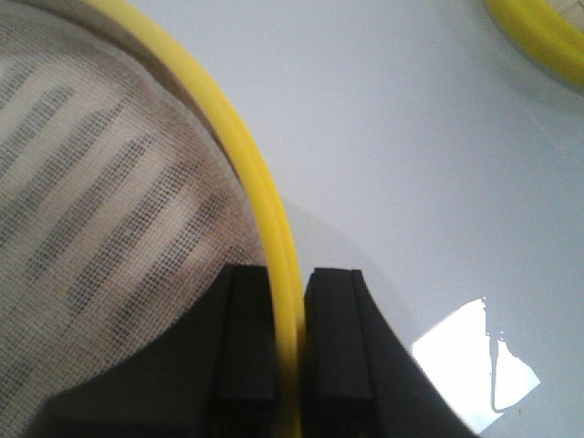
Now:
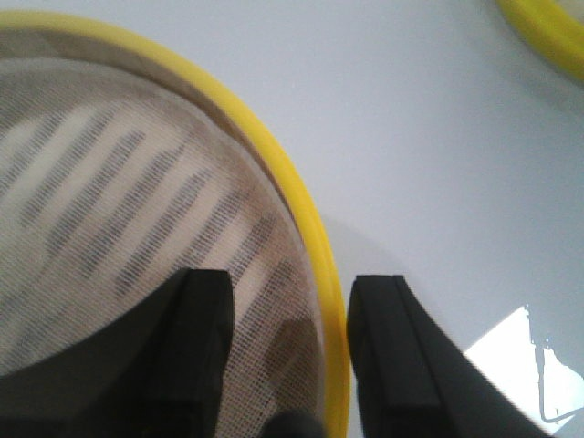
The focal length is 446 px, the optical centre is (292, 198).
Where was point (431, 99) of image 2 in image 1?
[403, 84]
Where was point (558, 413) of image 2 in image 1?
[508, 405]
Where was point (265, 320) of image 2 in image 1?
hidden
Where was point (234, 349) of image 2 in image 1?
hidden
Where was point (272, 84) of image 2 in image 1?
[240, 55]
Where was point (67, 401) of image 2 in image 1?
on the gripper
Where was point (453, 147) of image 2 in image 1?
[423, 134]
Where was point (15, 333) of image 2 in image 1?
out of view
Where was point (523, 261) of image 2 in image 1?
[483, 253]
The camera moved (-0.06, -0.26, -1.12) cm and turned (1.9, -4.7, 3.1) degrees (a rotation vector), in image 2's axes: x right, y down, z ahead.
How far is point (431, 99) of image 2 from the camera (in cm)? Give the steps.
In image 1: (403, 84)
Lens distortion: small
Without the rotation = (403, 84) rotated by (-1.9, 4.7, -3.1) degrees = (436, 90)
Shift in y = 90 − 99 = -9 px, too small to triangulate
Depth by eye ≈ 27.0 cm
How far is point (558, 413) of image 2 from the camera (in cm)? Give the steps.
In image 1: (508, 405)
Lens distortion: small
Without the rotation = (508, 405) rotated by (-1.9, 4.7, -3.1) degrees = (571, 420)
Shift in x = 571 − 558 = 13 px
Pixels from centre = 571 − 292 = 279 px
Depth = (focal length × move right − pixels from centre × move ahead) ÷ shift = (446 × (-0.06) − 279 × (-1.12)) ÷ 13 = (-26.76 − (-312.48)) ÷ 13 = 285.72 ÷ 13 = 22.0 cm
